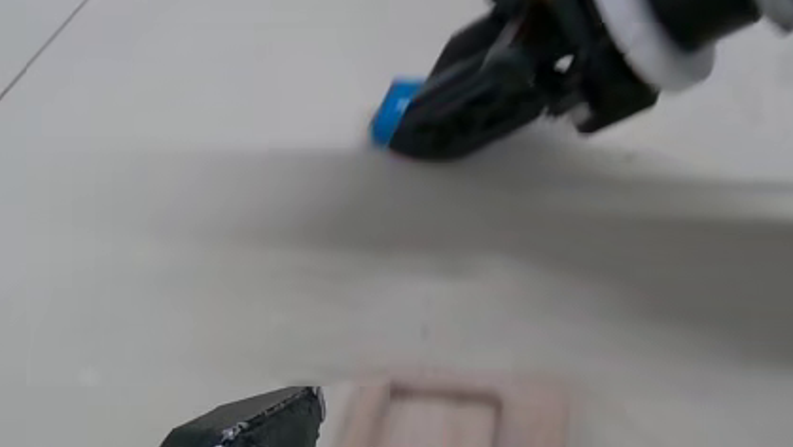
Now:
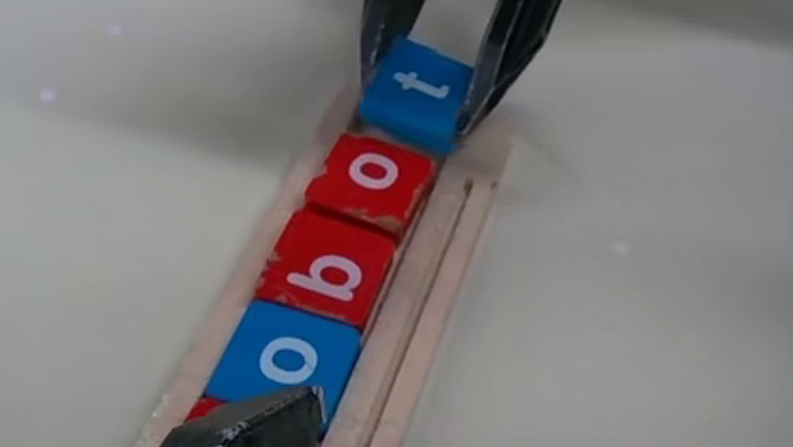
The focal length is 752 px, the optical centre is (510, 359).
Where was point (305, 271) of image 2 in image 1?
out of view
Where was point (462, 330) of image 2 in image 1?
out of view
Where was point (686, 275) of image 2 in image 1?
out of view
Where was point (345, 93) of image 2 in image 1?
[359, 397]
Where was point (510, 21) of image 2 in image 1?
moved
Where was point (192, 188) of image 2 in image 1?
out of view
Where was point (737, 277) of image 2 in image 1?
out of view
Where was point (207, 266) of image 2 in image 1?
out of view
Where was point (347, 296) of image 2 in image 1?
out of view
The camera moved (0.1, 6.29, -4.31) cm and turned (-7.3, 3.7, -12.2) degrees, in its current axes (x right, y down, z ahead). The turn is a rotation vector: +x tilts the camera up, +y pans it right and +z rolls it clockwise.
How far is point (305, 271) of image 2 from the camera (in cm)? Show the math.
Match in image 1: out of view, so can't triangulate
Depth by eye ~ 20.5 cm
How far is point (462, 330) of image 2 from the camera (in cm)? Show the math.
Match in image 1: out of view, so can't triangulate
Depth by eye ~ 21.4 cm
